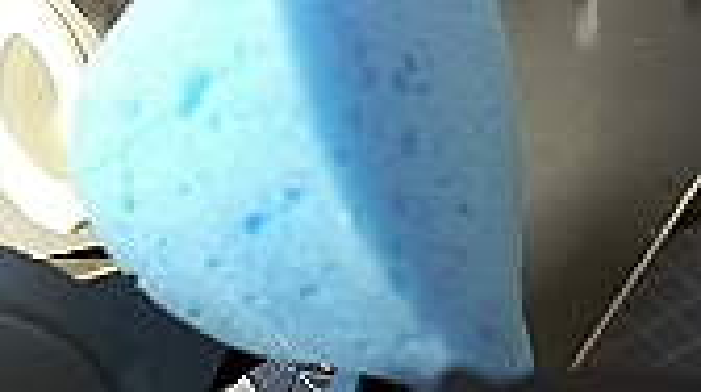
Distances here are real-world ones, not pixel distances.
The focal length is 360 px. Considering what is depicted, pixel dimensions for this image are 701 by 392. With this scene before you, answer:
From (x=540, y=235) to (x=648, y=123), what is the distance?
0.133 metres

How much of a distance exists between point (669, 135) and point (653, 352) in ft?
1.638

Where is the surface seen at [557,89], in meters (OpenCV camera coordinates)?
(0.208, -0.106, 0.349)

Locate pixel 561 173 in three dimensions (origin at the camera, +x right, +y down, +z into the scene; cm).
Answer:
(21.2, -2.5, 34.9)

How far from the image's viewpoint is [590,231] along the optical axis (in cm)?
34.1

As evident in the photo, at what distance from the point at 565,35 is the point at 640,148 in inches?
4.90

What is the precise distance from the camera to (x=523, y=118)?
14.20 inches

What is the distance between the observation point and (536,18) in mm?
357

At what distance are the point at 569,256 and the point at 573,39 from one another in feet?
0.677

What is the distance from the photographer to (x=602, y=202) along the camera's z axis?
0.334 m

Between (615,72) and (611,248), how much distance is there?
15.9 centimetres

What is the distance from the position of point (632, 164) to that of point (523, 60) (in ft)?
0.454

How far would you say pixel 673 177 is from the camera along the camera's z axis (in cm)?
31.1

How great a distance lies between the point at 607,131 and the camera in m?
0.330

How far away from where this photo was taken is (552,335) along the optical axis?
362 millimetres

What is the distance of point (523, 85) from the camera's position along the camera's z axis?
361 mm

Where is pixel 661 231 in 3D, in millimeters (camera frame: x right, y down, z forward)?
(281, 28, 317)

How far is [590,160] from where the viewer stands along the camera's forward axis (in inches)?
13.26
